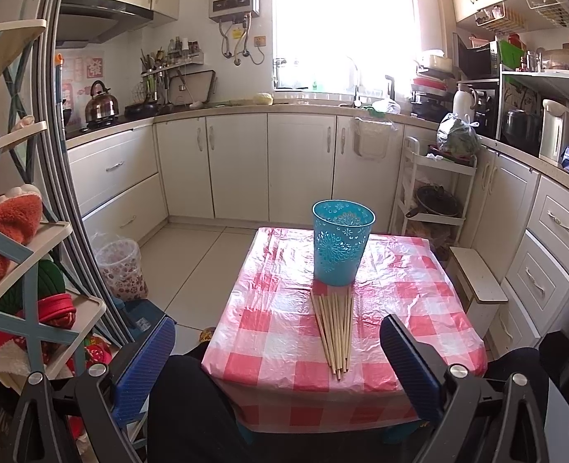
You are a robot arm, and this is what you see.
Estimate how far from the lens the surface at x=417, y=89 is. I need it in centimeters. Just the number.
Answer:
130.9
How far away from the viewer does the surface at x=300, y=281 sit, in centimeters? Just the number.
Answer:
56.8
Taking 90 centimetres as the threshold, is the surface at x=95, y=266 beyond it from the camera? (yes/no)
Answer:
no
